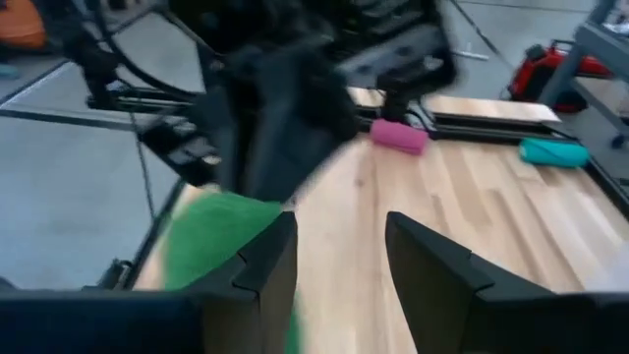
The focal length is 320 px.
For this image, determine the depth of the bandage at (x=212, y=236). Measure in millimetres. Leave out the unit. 111
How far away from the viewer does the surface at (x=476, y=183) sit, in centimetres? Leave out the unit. 56.4
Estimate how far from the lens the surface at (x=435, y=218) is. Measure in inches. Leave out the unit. 19.7
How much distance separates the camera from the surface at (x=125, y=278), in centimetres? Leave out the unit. 39.3
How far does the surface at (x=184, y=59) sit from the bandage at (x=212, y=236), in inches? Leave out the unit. 111.6
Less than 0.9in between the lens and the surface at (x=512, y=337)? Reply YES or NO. NO
